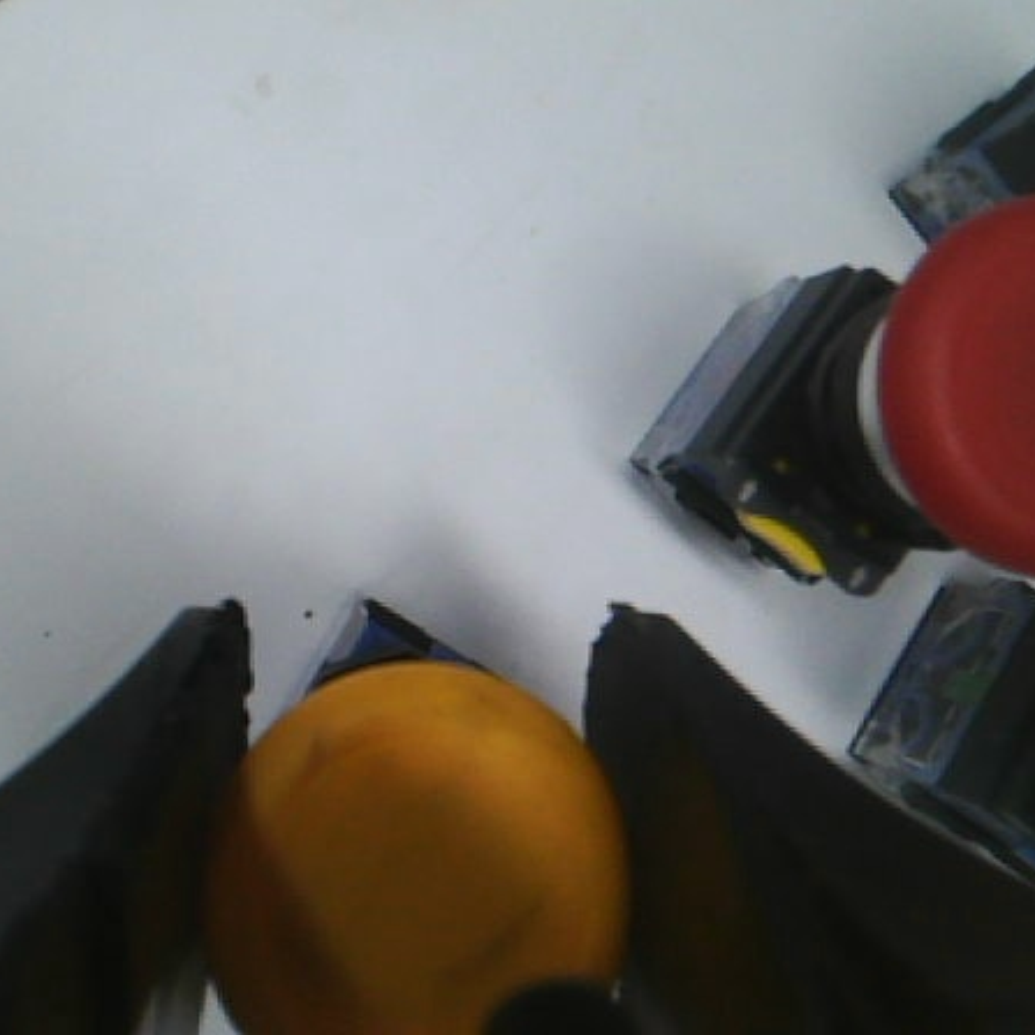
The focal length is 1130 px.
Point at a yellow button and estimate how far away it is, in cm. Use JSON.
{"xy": [420, 853], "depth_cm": 9.6}
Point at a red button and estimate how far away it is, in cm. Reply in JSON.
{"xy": [1033, 376], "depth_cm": 11.0}
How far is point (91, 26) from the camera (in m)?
0.175
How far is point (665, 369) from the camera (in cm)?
18.4
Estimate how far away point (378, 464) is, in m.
0.176
